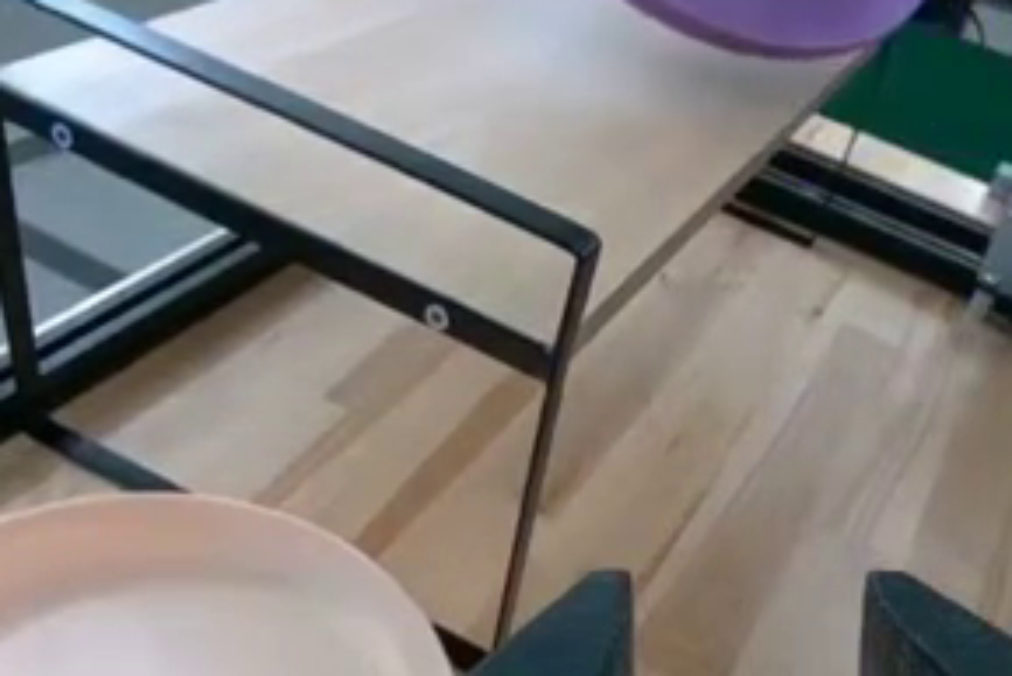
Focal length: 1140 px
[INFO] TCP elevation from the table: 9.6 in.
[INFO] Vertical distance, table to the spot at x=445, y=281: 5.8 in.
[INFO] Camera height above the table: 12.7 in.
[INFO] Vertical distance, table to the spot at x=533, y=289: 5.8 in.
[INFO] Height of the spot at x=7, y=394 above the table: 0.6 in.
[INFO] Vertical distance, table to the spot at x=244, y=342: 0.0 in.
